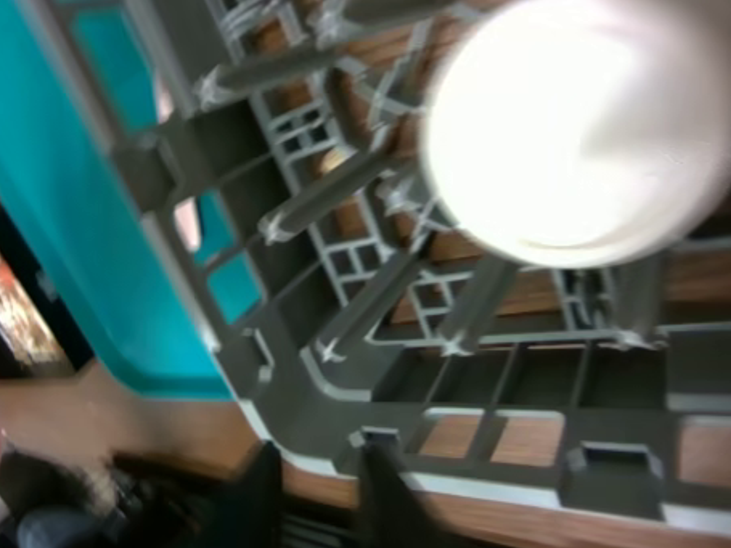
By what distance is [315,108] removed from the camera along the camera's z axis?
0.247 m

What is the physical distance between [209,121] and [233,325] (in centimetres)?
9.5

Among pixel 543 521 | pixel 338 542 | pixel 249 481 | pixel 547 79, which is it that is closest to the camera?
pixel 249 481

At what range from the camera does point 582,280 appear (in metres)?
0.221

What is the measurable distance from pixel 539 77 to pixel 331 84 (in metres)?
0.158

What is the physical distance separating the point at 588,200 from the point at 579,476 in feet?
0.378

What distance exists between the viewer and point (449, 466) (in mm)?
200

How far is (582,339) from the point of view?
23.5cm

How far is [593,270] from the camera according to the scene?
220mm

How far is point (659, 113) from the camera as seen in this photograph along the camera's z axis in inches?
3.70

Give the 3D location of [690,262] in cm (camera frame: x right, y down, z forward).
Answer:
(12.6, -0.4, 21.4)

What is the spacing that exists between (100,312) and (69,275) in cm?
4.4

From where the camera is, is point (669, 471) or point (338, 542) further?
point (338, 542)

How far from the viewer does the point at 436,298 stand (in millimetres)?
270

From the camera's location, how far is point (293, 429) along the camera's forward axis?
24.9 centimetres

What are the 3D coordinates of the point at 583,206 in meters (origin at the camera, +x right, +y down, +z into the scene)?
(0.043, -0.013, 0.106)

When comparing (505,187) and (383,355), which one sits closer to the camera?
(505,187)

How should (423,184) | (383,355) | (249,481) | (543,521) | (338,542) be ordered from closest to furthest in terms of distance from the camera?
(249,481) < (423,184) < (383,355) < (543,521) < (338,542)

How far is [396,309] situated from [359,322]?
0.269 feet

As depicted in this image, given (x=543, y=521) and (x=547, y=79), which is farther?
(x=543, y=521)

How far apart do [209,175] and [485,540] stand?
0.304m

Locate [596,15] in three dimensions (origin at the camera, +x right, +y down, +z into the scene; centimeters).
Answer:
(3.8, -4.3, 9.1)

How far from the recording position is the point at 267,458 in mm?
82
